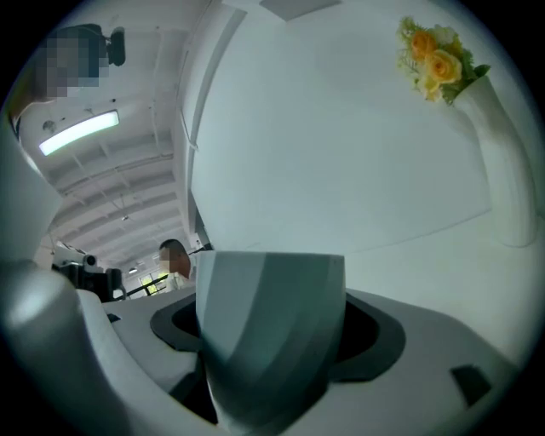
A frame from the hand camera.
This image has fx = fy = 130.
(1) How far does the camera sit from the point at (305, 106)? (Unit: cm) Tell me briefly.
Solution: It's roughly 31.8 cm from the lens.
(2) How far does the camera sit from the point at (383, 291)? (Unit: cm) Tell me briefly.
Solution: It's roughly 32.8 cm from the lens.
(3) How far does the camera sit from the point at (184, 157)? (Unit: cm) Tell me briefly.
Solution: It's roughly 140.5 cm from the lens.
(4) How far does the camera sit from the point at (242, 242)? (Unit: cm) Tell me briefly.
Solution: It's roughly 100.4 cm from the lens.
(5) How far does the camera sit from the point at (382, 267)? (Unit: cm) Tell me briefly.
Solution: It's roughly 31.6 cm from the lens.
